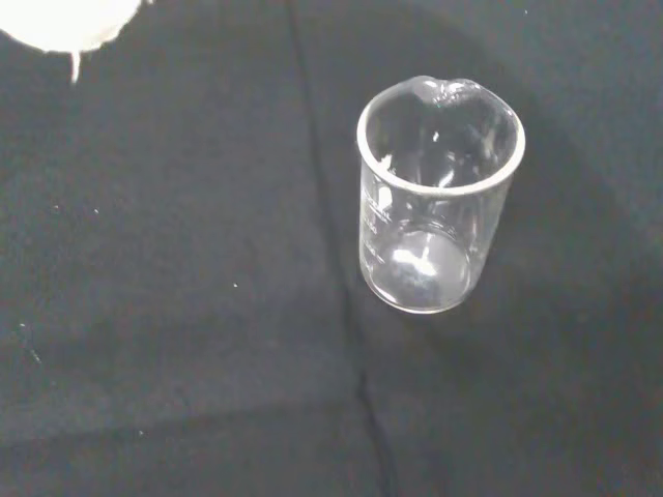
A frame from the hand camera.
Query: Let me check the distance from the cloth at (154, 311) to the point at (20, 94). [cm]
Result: 18.3 centimeters
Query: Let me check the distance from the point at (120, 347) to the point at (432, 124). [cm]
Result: 18.7 centimeters
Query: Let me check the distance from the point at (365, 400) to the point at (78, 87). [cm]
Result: 27.0 centimeters
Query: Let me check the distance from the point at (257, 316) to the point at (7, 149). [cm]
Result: 18.9 centimeters
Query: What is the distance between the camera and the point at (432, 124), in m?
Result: 0.290 meters
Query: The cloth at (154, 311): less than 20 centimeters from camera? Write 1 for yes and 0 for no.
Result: 0
